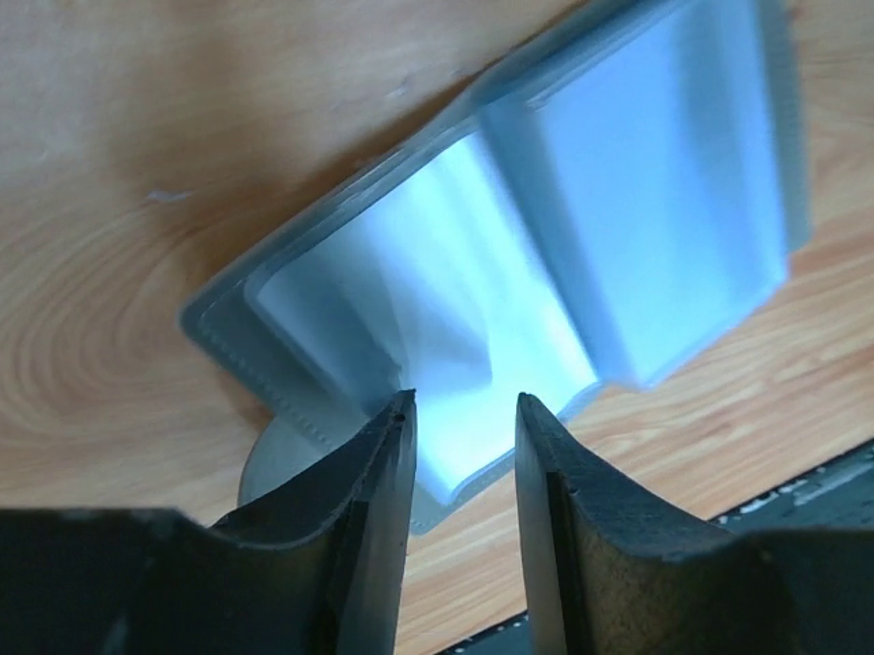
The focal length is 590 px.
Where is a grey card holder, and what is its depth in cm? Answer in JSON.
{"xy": [561, 239], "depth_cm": 13.9}
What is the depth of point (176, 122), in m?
0.11
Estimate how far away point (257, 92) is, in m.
0.11
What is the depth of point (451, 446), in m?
0.16
